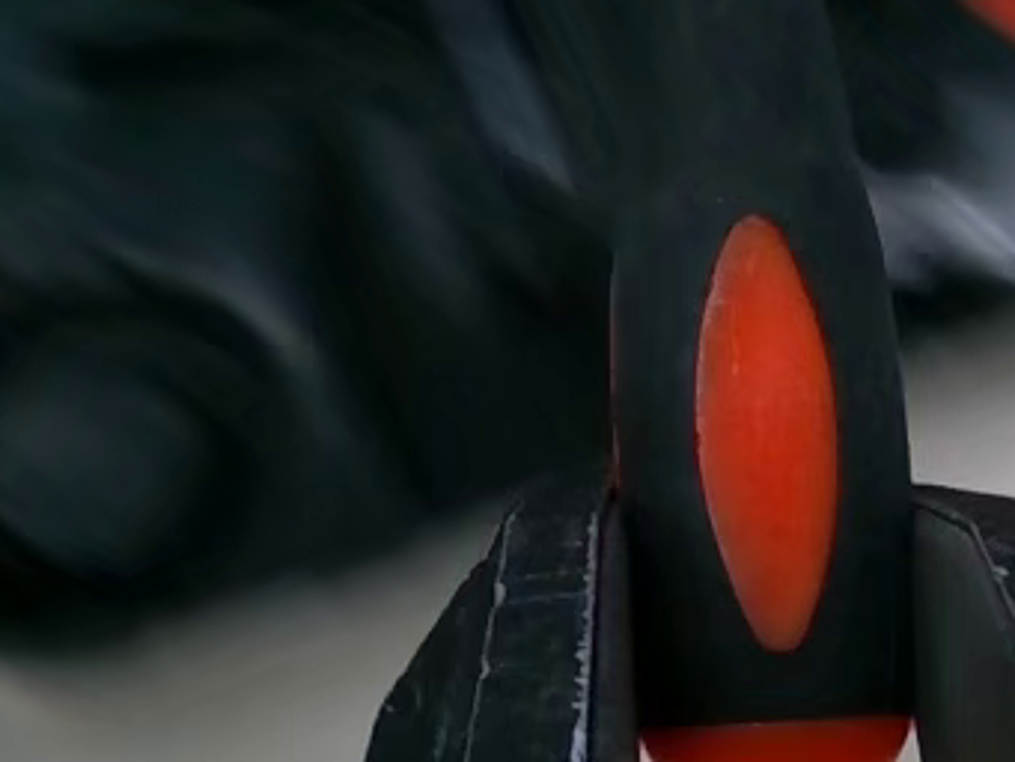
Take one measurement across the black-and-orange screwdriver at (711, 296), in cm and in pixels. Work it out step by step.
Real size ≈ 2.4 cm
Endpoints: (615, 299), (886, 291)
Apparent size = √((886 − 615)² + (299 − 291)²) = 271 px
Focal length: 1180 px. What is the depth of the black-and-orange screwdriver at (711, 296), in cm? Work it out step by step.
Distance from the camera = focal length × real size / apparent size = 1180 × 2.4 / 271 = 10.5 cm
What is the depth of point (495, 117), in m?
0.199
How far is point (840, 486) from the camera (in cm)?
9.8
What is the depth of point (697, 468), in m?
0.098
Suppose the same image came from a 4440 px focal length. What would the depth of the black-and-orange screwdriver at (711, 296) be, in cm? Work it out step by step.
Distance from the camera = focal length × real size / apparent size = 4440 × 2.4 / 271 = 39.3 cm
